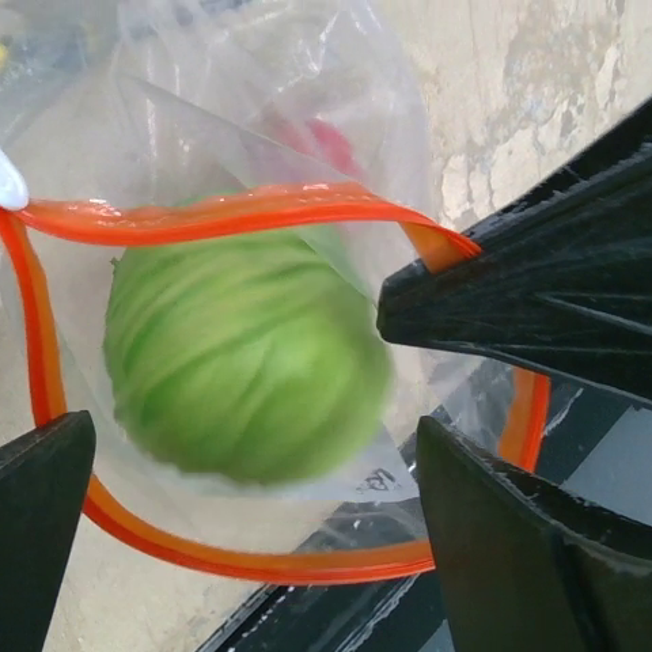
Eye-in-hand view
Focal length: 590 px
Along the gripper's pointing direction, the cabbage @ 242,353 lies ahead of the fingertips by 0.6 in.
